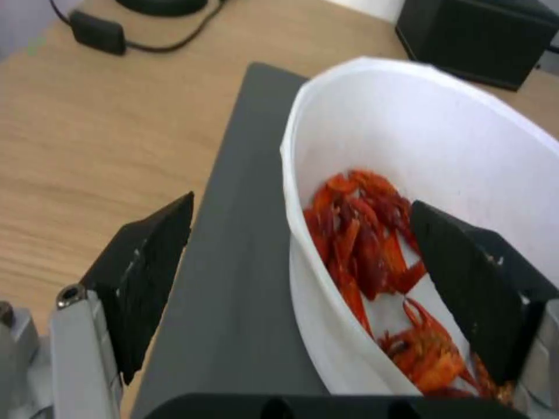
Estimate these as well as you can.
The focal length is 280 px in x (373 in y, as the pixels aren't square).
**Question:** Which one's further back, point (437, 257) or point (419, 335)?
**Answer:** Looks like point (419, 335).

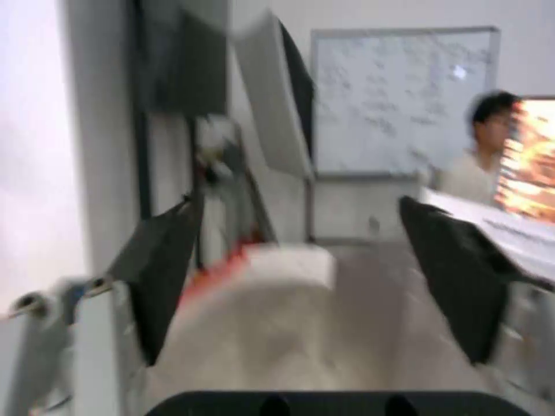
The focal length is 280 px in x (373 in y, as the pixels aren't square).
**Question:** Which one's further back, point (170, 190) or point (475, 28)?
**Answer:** Looks like point (475, 28).

